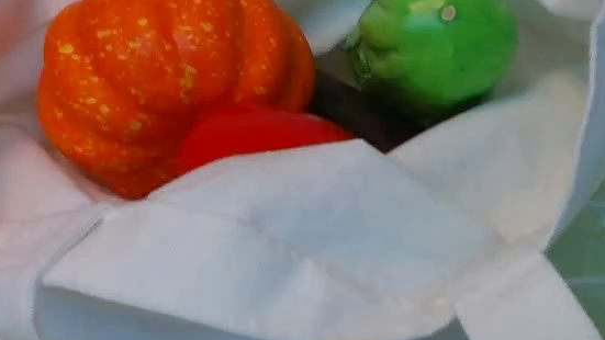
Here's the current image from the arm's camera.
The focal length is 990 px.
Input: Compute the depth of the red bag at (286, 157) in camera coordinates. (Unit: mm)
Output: This photo doesn't show any red bag.
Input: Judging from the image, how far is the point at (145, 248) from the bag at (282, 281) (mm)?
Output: 33 millimetres.
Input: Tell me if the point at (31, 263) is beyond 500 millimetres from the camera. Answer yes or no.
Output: No.
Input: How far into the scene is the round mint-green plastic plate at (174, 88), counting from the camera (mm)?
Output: I can't see the round mint-green plastic plate here.
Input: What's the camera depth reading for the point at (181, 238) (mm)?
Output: 239 millimetres.
